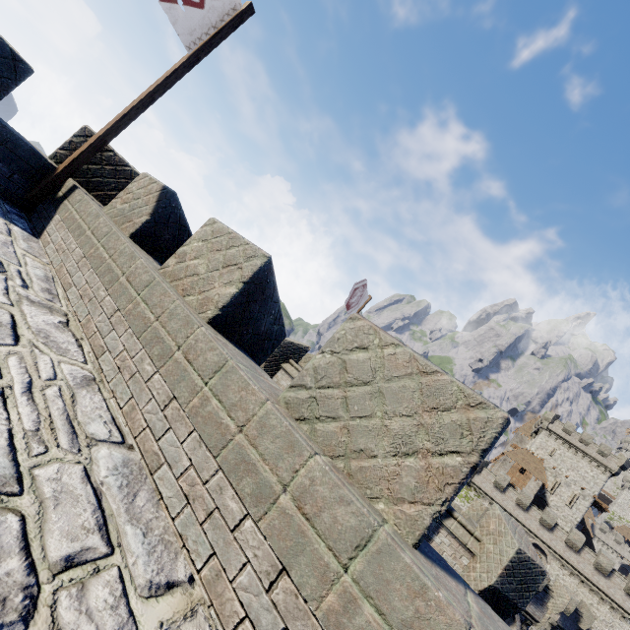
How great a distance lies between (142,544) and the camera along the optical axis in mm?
1830

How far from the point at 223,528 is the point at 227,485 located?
9.2 inches

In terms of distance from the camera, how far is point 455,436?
1993mm

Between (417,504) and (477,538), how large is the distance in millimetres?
9783

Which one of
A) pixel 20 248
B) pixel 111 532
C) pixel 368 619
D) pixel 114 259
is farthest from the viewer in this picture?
pixel 20 248

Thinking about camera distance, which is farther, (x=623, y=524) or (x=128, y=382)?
(x=623, y=524)

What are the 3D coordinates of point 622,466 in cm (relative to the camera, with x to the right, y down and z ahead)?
(4739, 2328, 4853)

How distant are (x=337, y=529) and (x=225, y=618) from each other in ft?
2.61

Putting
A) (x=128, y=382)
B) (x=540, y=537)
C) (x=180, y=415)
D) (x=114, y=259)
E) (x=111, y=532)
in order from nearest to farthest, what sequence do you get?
(x=111, y=532) → (x=180, y=415) → (x=128, y=382) → (x=114, y=259) → (x=540, y=537)

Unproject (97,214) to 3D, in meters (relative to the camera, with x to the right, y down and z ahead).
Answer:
(-3.26, -1.52, 4.73)

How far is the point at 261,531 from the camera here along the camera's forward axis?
74.6 inches

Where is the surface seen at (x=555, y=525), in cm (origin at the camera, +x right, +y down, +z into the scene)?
(3035, 2650, 3972)

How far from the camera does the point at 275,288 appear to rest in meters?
3.67

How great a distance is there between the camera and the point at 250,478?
2055 millimetres

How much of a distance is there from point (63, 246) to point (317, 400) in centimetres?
467

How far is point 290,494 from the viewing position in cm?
192

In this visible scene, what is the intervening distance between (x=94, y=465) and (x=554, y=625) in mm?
52050

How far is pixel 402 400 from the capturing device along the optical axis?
221cm

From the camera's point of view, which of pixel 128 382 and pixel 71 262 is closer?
pixel 128 382

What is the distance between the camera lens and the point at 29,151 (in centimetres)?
540

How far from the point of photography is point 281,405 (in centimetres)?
252

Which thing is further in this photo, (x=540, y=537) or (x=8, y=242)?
(x=540, y=537)

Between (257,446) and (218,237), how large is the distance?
2.63 m
